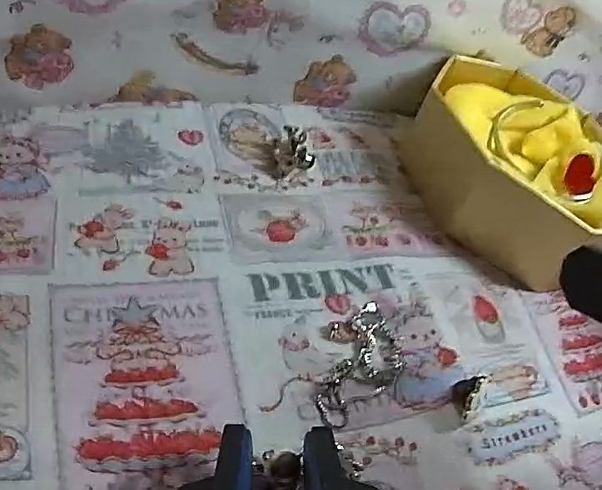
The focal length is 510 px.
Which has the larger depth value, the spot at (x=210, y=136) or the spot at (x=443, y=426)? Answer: the spot at (x=210, y=136)
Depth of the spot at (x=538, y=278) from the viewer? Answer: 19.7 cm
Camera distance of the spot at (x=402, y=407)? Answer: 14.8 cm
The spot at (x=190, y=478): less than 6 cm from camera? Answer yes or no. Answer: no
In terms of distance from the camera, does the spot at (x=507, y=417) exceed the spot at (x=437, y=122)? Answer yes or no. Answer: no
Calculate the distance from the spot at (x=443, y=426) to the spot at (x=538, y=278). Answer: 8.6 cm
